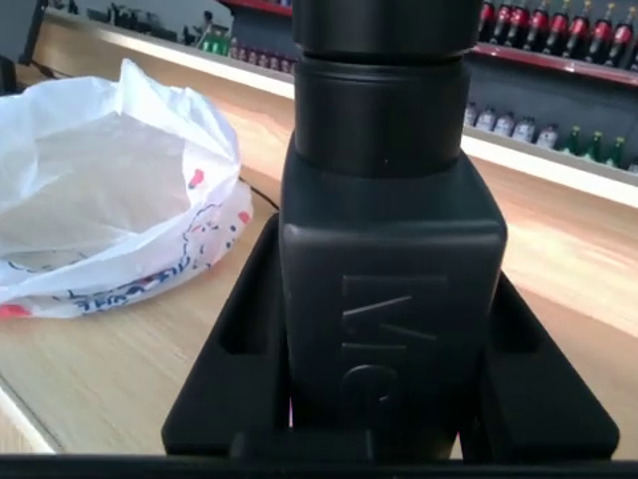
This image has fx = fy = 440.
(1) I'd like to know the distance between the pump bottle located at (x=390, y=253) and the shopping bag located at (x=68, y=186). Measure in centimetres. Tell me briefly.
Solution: I'd say 53.7 cm.
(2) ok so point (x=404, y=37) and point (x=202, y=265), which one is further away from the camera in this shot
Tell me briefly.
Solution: Point (x=202, y=265) sits farther back.
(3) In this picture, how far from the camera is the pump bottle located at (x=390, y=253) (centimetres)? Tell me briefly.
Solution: The camera is 6.6 cm from the pump bottle located at (x=390, y=253).
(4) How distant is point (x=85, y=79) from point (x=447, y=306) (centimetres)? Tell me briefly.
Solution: Around 52.2 cm, point to point.
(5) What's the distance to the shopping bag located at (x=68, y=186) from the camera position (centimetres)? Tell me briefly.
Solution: 50.7 cm or so.
